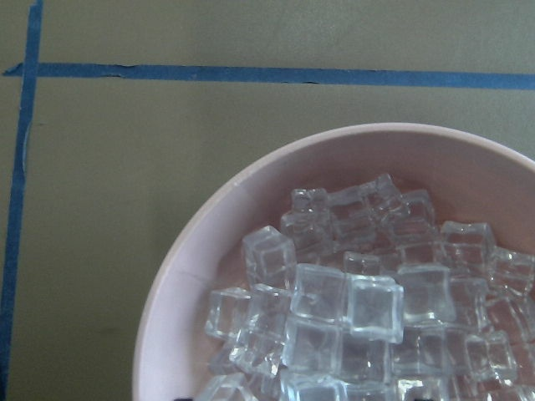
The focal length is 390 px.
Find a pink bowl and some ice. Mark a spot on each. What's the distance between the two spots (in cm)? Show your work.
Pink bowl: at (478, 180), depth ≈ 17.2 cm
Ice: at (268, 250), depth ≈ 20.4 cm
Difference across the image ≈ 10.0 cm
Depth difference = 20.4 - 17.2 = 3.2 cm
Straight-line distance = √(difference across the image² + depth difference²) = √(10.0² + 3.2²) = 10.5 cm
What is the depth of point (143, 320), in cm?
15.1
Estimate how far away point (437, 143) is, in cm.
15.6
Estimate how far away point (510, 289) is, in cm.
18.9
